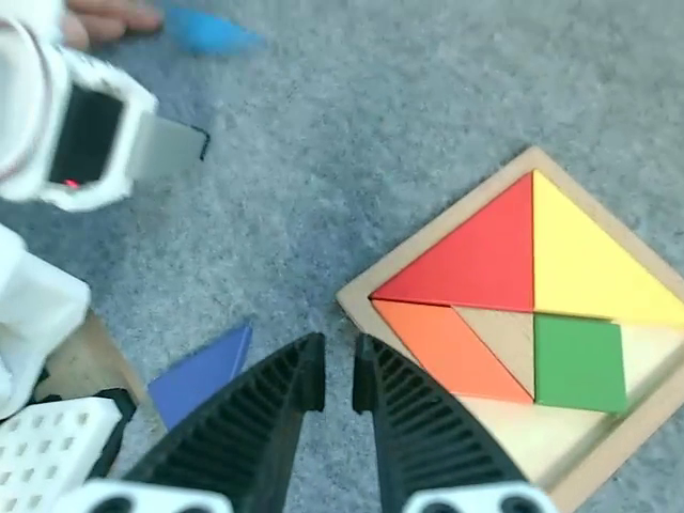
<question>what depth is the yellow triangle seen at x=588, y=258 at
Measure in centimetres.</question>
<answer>The depth is 20.9 cm.</answer>
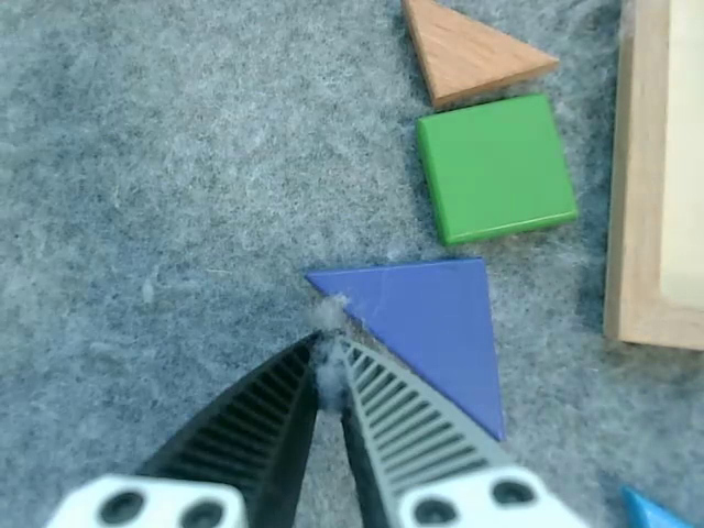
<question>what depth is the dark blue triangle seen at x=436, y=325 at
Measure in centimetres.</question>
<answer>The depth is 12.6 cm.</answer>
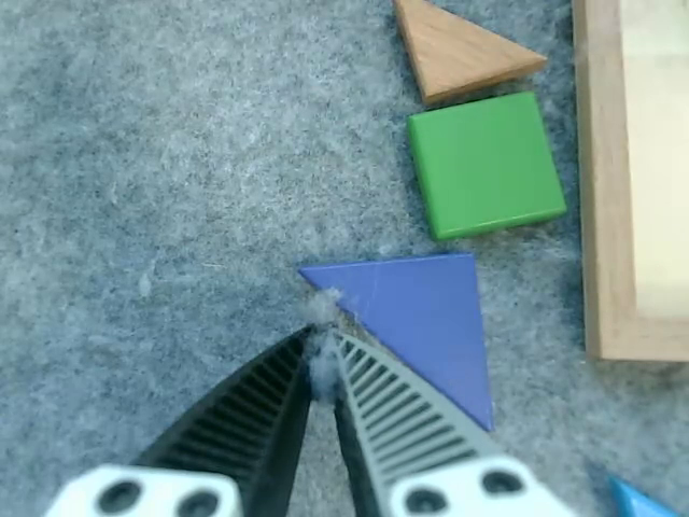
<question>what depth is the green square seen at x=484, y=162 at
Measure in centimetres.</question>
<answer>The depth is 13.0 cm.</answer>
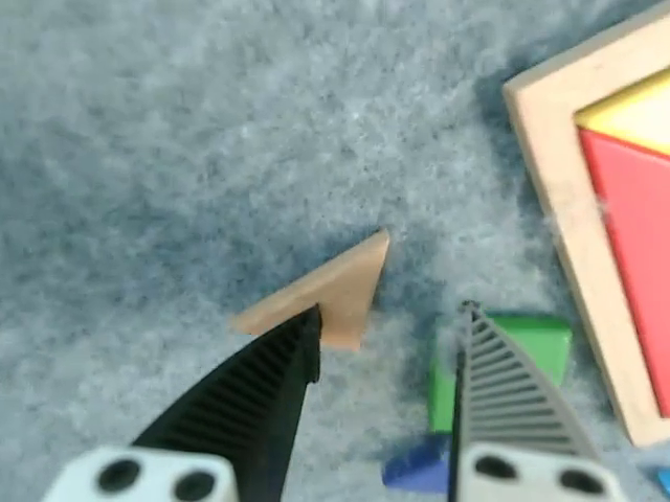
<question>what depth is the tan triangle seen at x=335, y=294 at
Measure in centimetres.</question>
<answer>The depth is 12.1 cm.</answer>
